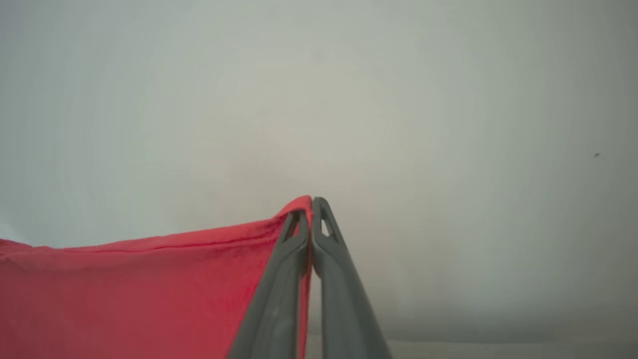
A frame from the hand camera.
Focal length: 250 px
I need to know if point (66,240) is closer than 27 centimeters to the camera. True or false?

False.

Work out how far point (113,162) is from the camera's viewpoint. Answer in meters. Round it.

0.48 meters.

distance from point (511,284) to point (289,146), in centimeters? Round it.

39 centimeters.

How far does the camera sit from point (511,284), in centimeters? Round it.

36 centimeters.

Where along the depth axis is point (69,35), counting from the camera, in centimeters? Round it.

39 centimeters.

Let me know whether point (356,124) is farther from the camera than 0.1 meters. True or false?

True.

